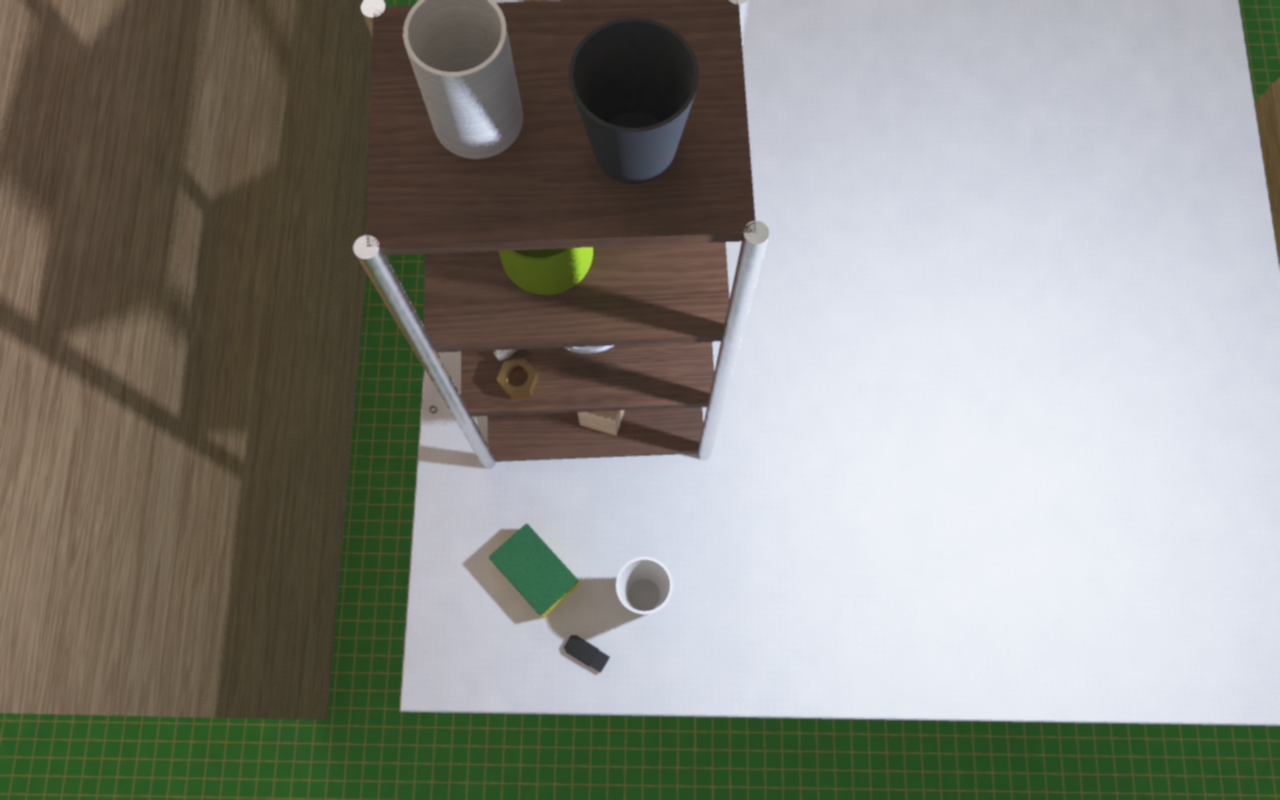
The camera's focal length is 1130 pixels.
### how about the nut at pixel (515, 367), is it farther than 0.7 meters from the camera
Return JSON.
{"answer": true}

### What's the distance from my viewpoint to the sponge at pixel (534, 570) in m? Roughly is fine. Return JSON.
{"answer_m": 1.4}

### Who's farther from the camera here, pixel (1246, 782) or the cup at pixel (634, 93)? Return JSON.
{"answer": "pixel (1246, 782)"}

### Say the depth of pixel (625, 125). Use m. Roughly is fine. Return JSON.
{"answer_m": 0.8}

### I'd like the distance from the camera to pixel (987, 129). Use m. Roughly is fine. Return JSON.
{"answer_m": 1.6}

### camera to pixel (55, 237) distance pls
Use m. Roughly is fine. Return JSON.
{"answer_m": 1.2}

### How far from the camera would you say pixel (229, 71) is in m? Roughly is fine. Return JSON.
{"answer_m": 1.7}

